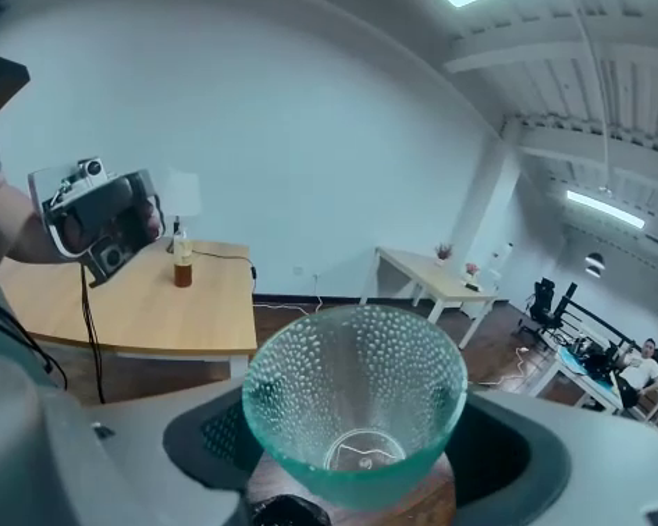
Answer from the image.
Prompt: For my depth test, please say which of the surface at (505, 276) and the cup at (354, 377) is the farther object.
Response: the surface at (505, 276)

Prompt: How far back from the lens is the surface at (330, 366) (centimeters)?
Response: 9.2 cm

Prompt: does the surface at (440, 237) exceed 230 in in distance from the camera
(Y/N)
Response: N

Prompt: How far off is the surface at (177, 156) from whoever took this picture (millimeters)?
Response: 1228 mm

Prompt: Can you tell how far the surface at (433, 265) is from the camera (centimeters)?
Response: 198.8 cm

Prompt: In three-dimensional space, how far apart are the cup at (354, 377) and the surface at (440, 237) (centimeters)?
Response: 262.1 cm

